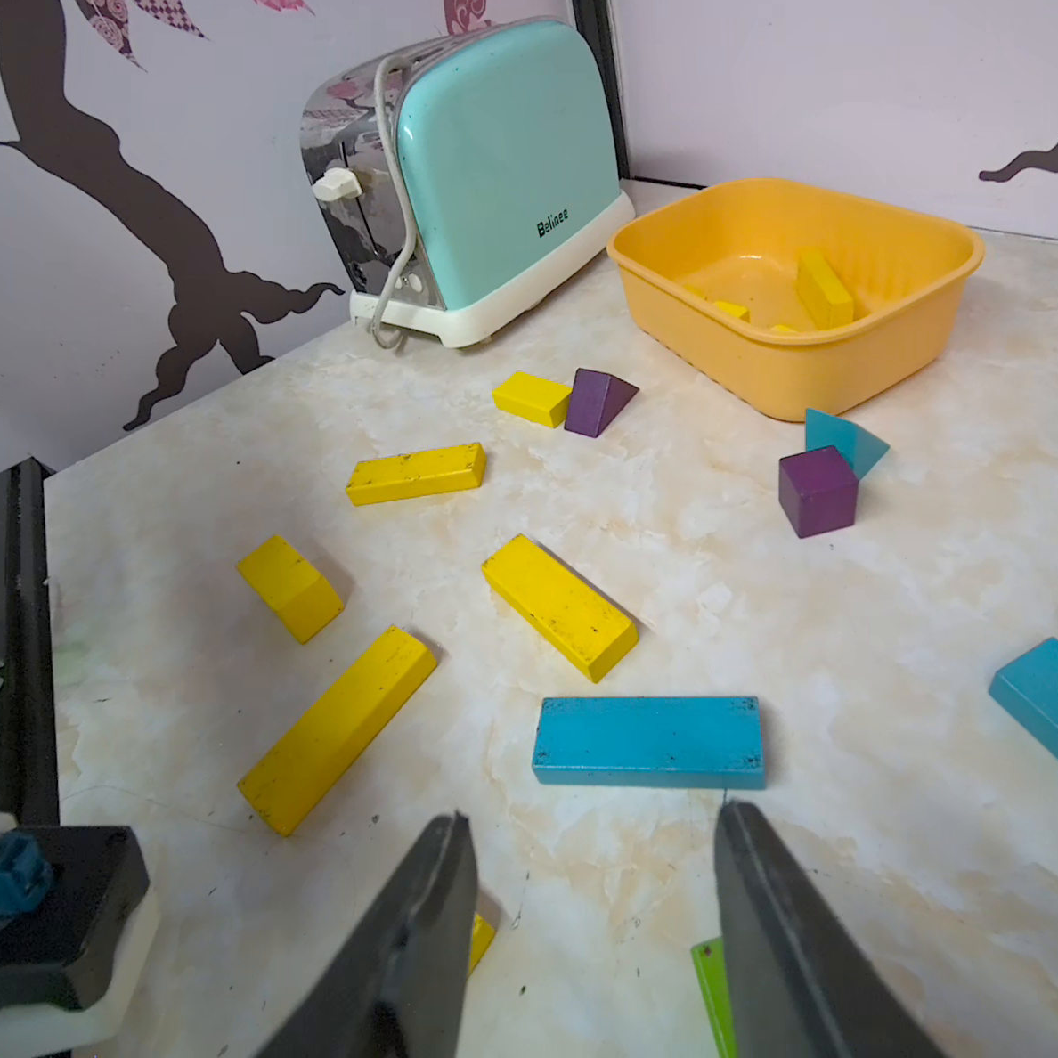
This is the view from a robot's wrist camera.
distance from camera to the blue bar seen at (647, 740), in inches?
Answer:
9.4 inches
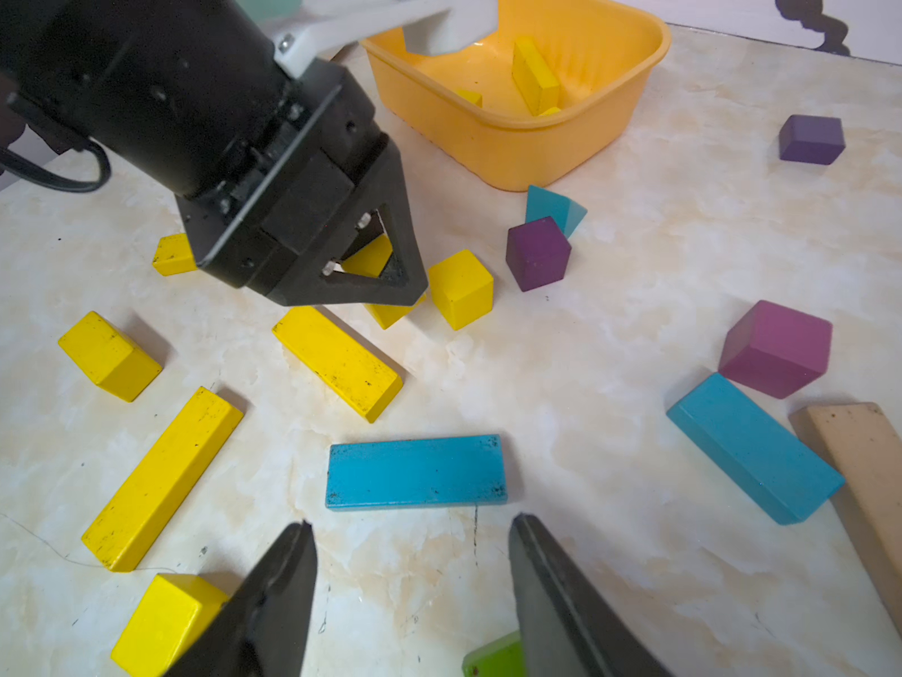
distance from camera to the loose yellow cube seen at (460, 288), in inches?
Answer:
8.9 inches
